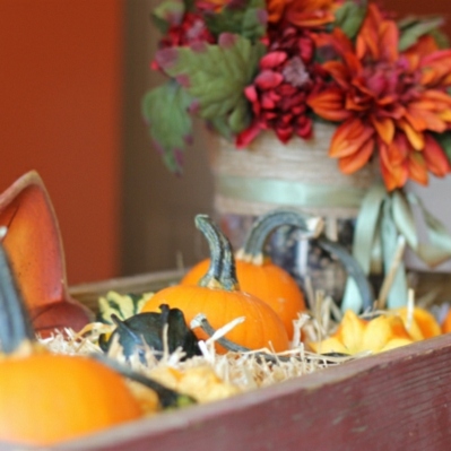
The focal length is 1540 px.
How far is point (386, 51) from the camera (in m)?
1.105
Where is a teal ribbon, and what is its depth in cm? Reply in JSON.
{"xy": [289, 192], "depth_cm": 110.7}
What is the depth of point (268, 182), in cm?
110.8
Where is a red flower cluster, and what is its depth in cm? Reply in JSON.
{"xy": [284, 87], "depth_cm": 106.4}
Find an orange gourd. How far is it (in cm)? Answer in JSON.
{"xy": [224, 300], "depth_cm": 90.6}
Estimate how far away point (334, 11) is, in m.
1.111
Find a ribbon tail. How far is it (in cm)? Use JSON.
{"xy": [364, 242], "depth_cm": 111.9}
